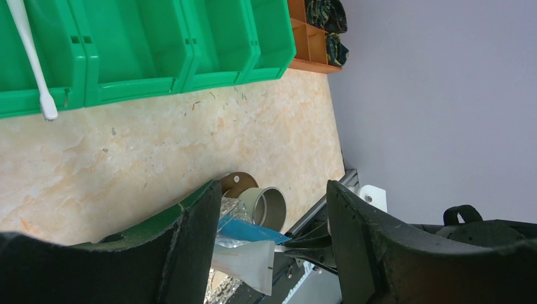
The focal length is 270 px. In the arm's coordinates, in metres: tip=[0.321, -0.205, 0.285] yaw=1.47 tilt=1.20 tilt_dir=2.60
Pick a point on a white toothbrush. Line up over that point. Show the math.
White toothbrush: at (30, 47)
Spot straight below the gripper: (105, 187)
Offset right in the image: about -0.088 m
Offset up in the image: about 0.127 m
Image right, in the arm's axes = (cos(yaw), sin(yaw)) = (cos(1.47), sin(1.47)) = (0.101, 0.995)
Image up, in the arm's axes = (-sin(yaw), cos(yaw)) = (-0.995, 0.101)
Move = offset right * image right + offset up * image up = -0.088 * (0.101, 0.995) + 0.127 * (-0.995, 0.101) = (-0.135, -0.075) m
Target = tip + move = (0.321, -0.205) + (-0.135, -0.075) = (0.186, -0.280) m
Distance to move = sqrt((-0.135)^2 + (-0.075)^2) = 0.154 m
Already lined up (within 0.02 m)? 0.154 >= 0.02, so no
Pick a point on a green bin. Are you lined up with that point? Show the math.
Green bin: at (137, 41)
Spot straight below the gripper: (105, 187)
Offset right in the image: about 0.017 m
Offset up in the image: about 0.195 m
Image right, in the arm's axes = (cos(yaw), sin(yaw)) = (cos(1.47), sin(1.47)) = (0.101, 0.995)
Image up, in the arm's axes = (-sin(yaw), cos(yaw)) = (-0.995, 0.101)
Move = offset right * image right + offset up * image up = 0.017 * (0.101, 0.995) + 0.195 * (-0.995, 0.101) = (-0.192, 0.037) m
Target = tip + move = (0.321, -0.205) + (-0.192, 0.037) = (0.129, -0.168) m
Distance to move = sqrt((-0.192)^2 + 0.037^2) = 0.196 m
Lined up (within 0.02 m)? 0.196 >= 0.02, so no
